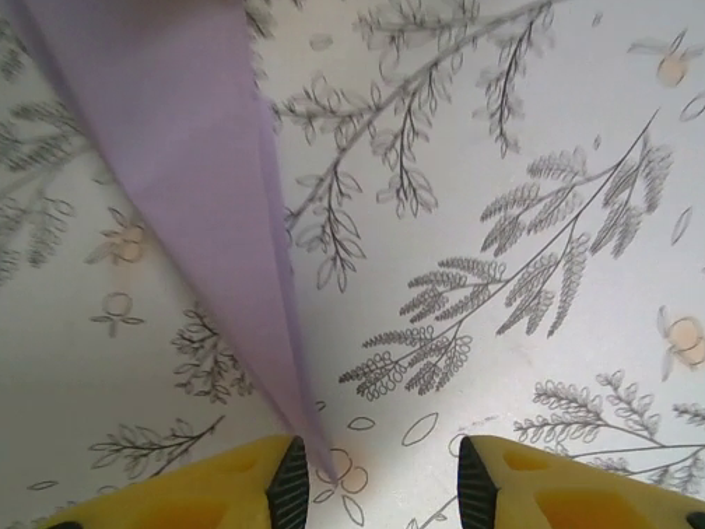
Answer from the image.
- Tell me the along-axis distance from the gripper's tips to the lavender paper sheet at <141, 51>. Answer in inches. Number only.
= 2.8
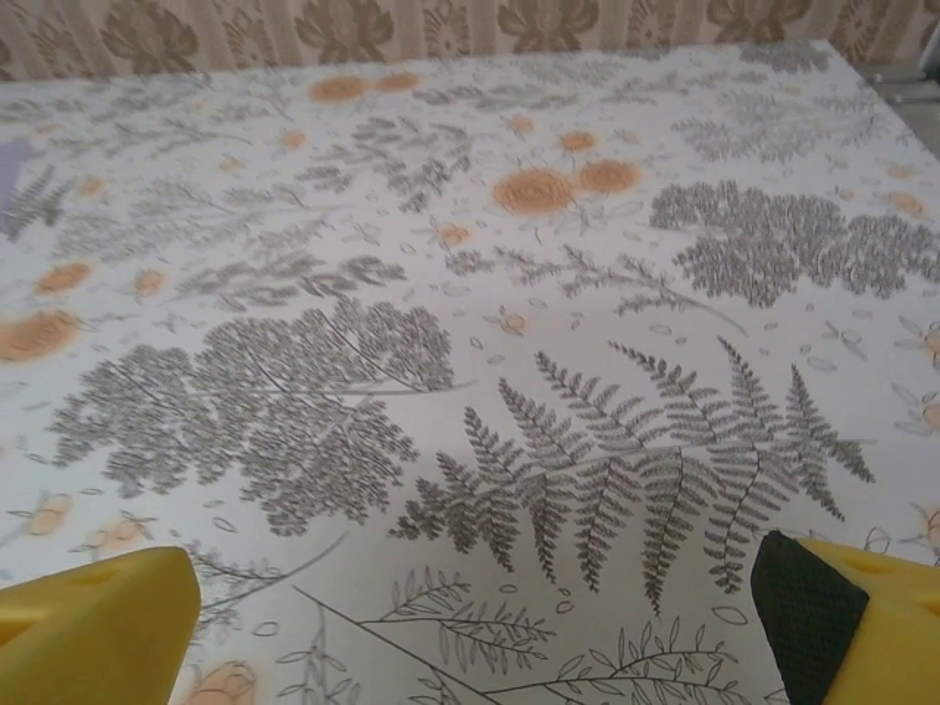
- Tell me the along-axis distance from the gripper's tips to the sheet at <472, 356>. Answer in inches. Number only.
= 5.4
